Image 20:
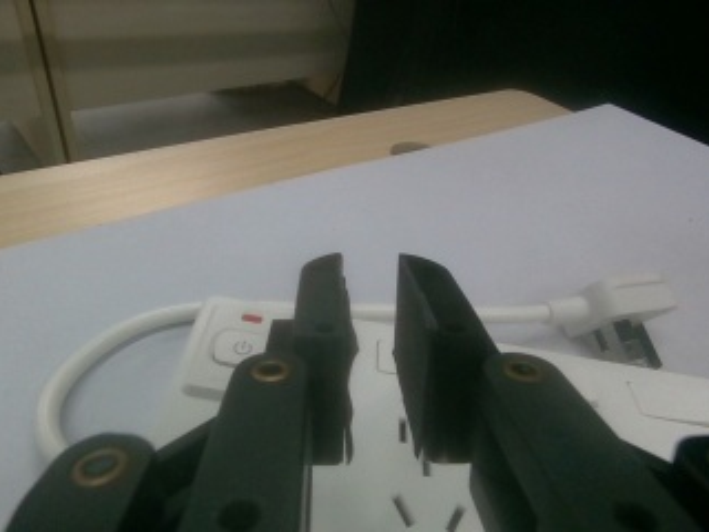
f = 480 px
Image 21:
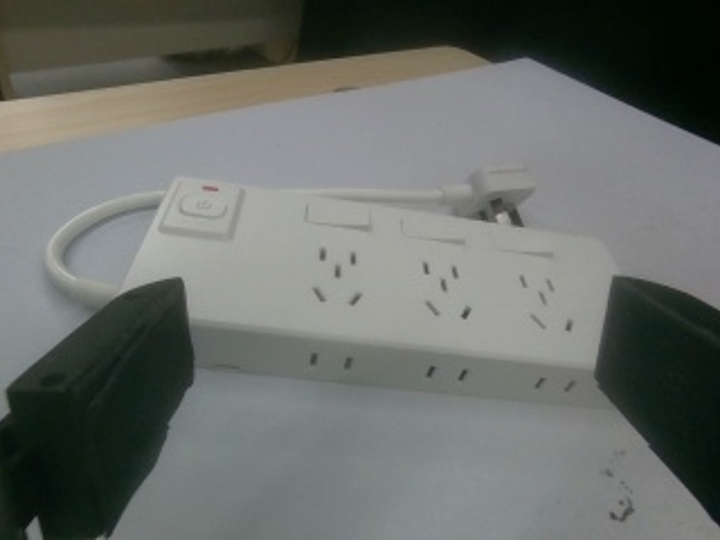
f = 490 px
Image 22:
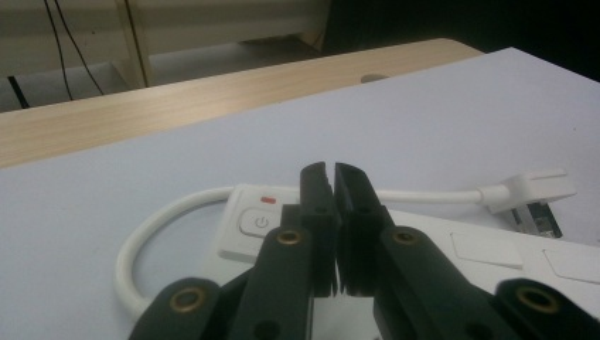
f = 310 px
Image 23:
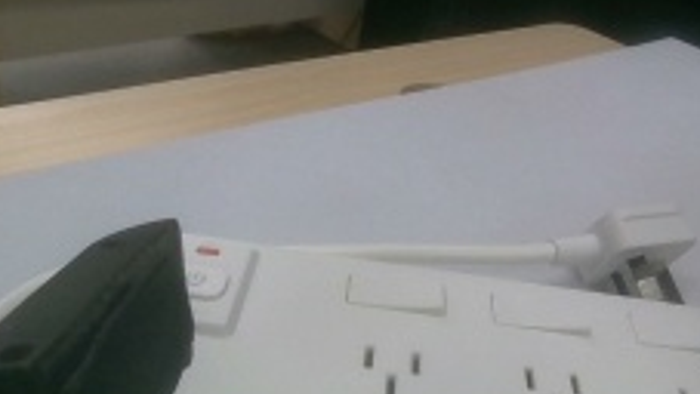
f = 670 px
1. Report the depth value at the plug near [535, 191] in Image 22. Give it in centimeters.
It's roughly 16.5 cm from the lens.
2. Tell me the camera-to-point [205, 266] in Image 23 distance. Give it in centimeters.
I'd estimate 19.7 cm.
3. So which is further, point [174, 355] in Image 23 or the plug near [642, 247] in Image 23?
It would be the plug near [642, 247] in Image 23.
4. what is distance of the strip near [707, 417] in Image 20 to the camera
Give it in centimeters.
Roughly 16.7 cm from the viewpoint.
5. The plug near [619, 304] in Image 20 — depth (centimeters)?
Roughly 19.6 cm from the viewpoint.
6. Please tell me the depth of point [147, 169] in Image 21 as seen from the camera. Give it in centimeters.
It's 25.6 cm away.
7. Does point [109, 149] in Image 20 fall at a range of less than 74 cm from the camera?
no
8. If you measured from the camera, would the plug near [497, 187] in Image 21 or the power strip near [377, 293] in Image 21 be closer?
Closer: the power strip
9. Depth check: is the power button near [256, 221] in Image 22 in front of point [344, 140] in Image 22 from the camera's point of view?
yes
